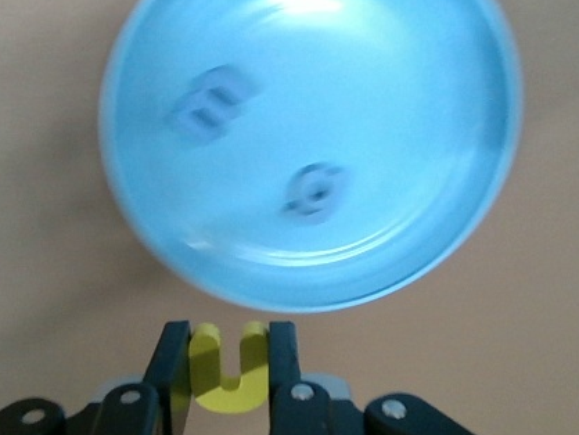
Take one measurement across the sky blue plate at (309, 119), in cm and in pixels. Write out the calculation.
Actual span ≈ 19.9 cm
Edge pixels: (122, 205), (502, 14)
Span in the image = √((502 − 122)² + (205 − 14)²) = 425 px
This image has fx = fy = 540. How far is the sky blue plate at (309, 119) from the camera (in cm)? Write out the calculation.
Distance = focal length × actual span / span in the image = 540 × 19.9 / 425 = 25.3 cm
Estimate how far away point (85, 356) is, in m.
0.32
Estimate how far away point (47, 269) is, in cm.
29.6
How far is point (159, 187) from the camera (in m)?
0.27
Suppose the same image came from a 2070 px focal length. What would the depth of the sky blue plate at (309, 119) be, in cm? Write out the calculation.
Distance = focal length × actual span / span in the image = 2070 × 19.9 / 425 = 96.9 cm
